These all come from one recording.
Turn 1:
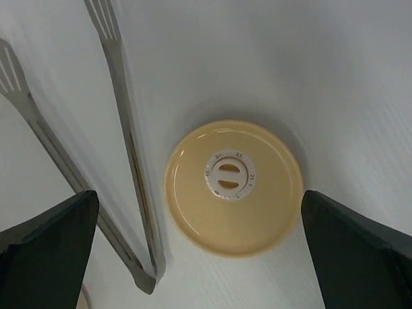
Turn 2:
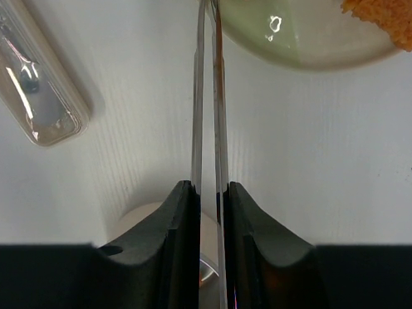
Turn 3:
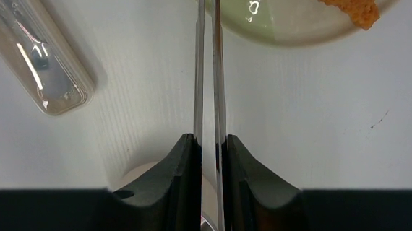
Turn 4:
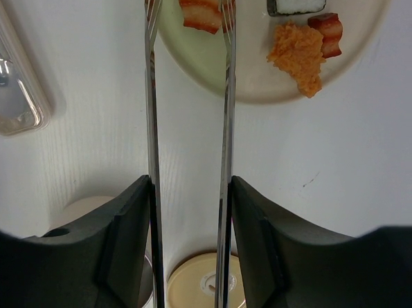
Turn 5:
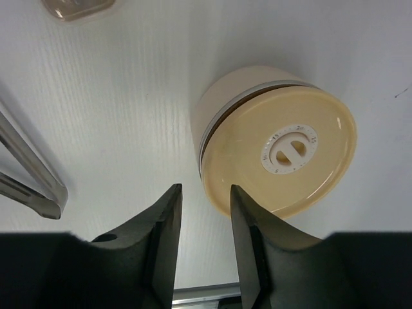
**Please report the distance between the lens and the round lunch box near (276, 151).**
roughly 17.7 cm

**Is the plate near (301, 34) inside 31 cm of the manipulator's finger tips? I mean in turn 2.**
yep

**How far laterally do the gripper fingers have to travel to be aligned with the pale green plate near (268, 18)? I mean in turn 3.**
4.8 cm right

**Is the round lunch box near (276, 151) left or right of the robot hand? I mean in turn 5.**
right

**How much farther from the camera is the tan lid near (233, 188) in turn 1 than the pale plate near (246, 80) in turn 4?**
4.5 cm

